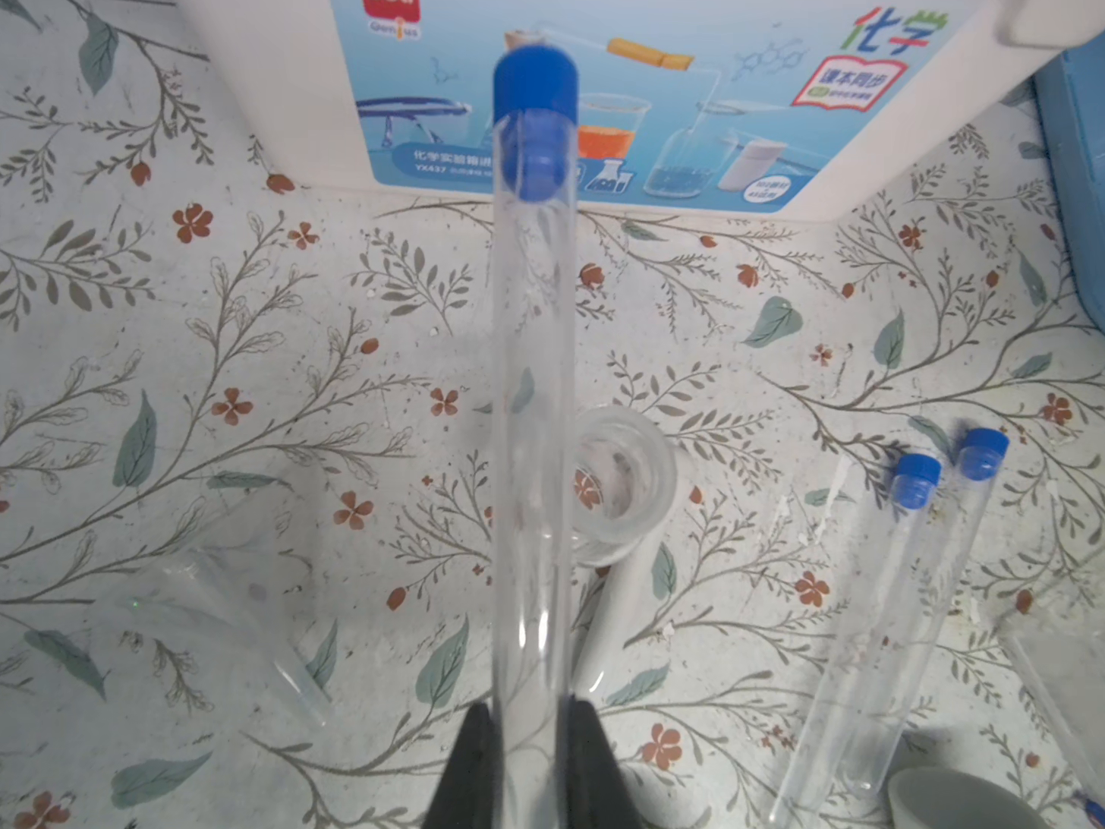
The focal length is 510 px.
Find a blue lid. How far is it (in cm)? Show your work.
Location: (519, 89)
Edge pixels: (493, 84), (578, 84)
Size in pixels = 578 - 493 = 85 px
True size ≈ 1.4 cm
Depth = focal length · true size / size in pixels = 510 · 1.4 / 85 = 8.4 cm
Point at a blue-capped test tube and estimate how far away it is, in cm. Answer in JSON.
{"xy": [534, 133], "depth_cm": 8.6}
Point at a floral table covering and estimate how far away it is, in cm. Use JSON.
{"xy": [109, 327], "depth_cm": 20.4}
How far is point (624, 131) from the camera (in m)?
0.19
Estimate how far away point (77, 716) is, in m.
0.17
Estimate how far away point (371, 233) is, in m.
0.23
